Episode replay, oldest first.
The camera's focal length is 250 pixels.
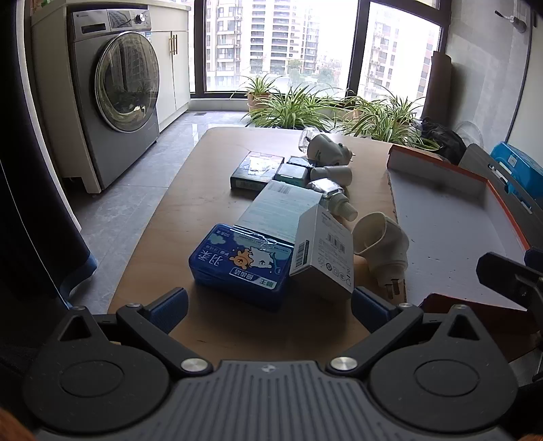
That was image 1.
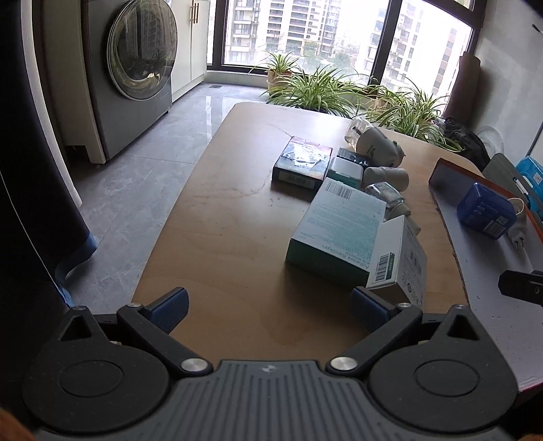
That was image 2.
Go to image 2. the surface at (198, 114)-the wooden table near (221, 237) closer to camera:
the wooden table near (221, 237)
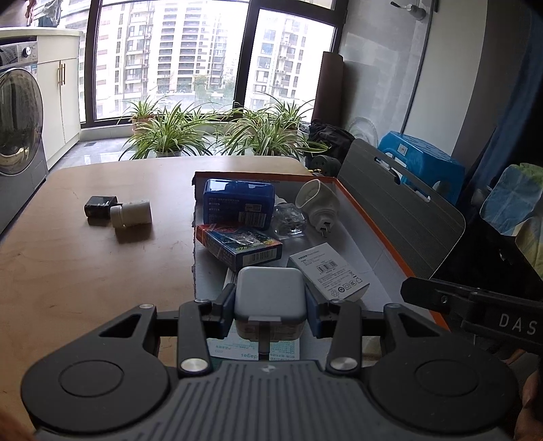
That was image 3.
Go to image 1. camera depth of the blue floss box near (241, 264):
20.6 centimetres
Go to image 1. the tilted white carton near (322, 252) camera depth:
19.9 centimetres
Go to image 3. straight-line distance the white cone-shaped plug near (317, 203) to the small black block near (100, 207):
29.9 centimetres
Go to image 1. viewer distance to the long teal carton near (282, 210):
26.3 centimetres
